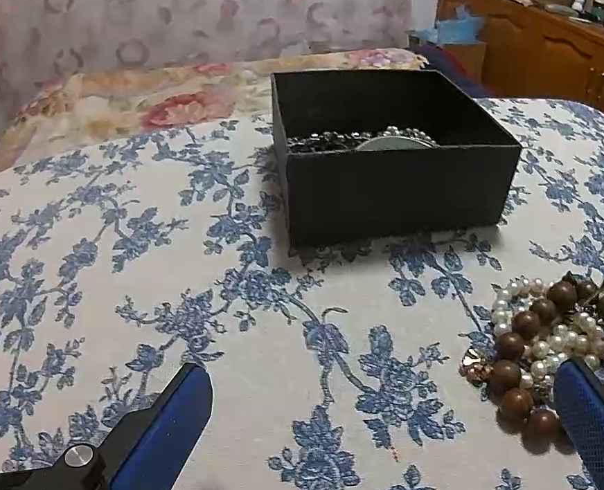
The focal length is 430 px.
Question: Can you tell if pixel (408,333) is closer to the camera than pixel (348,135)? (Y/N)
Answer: Y

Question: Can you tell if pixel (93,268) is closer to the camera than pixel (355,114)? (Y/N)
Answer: Y

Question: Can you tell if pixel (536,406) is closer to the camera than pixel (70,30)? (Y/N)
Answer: Y

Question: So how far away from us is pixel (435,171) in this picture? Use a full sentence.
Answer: The camera is separated from pixel (435,171) by 208 mm.

